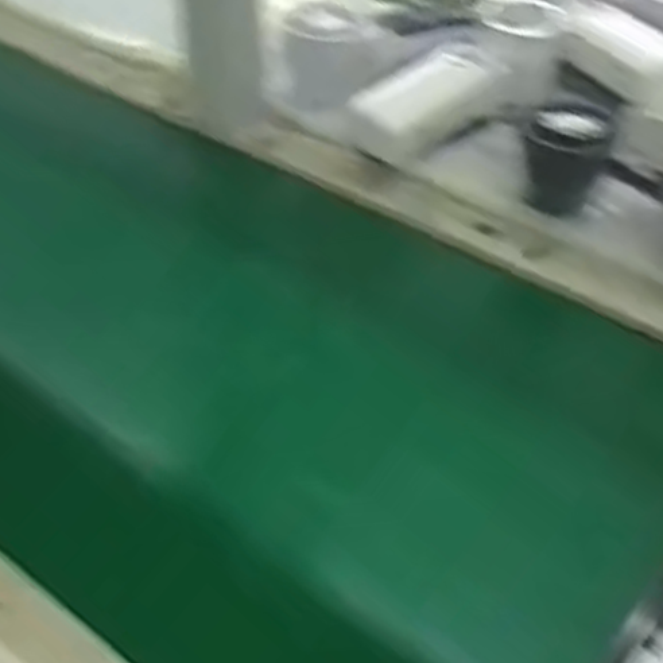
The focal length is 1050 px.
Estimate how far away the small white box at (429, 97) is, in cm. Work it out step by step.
Endpoints: (354, 144), (501, 60)
True size ≈ 10.7 cm
Apparent size = √((501 - 354)² + (144 - 60)²) = 169 px
Depth = focal length × true size / apparent size = 1050 × 10.7 / 169 = 66.5 cm
